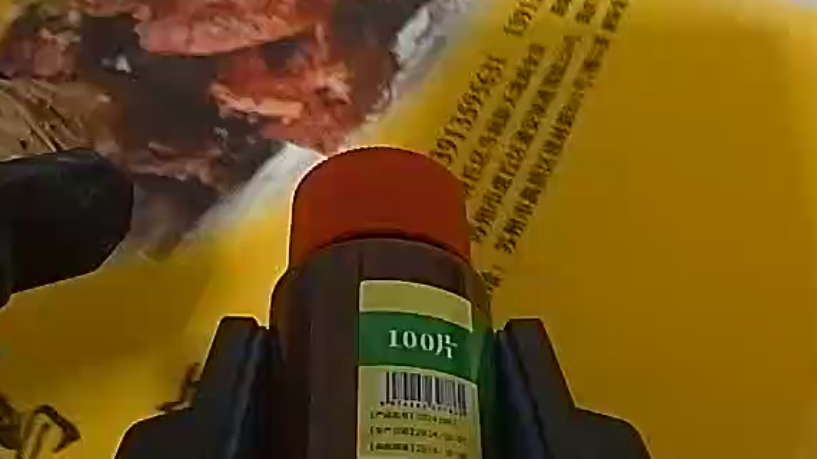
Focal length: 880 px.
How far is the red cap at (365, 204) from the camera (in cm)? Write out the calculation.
True span ≈ 2.5 cm
Opposite edges: (292, 207), (464, 201)
Span in the image = √((464 − 292)² + (207 − 201)²) = 172 px
Depth = focal length × true span / span in the image = 880 × 2.5 / 172 = 12.8 cm
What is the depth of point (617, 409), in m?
0.142
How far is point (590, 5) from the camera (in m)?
0.202
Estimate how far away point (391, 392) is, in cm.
9.7
